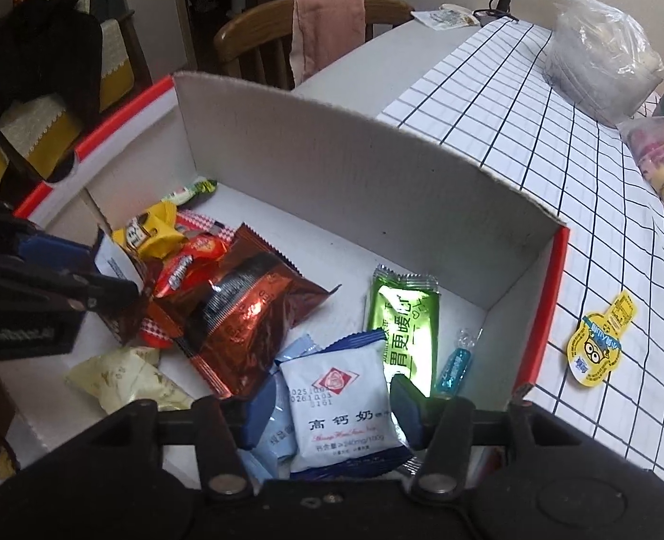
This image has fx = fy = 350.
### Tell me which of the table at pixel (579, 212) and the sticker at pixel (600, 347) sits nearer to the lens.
the sticker

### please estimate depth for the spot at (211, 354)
17.3 cm

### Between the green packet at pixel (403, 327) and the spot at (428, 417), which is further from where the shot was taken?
the green packet at pixel (403, 327)

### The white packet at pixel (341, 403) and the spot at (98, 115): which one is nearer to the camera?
the white packet at pixel (341, 403)

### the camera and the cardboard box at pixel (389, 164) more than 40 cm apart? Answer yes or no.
no

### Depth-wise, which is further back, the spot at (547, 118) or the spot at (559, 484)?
the spot at (547, 118)

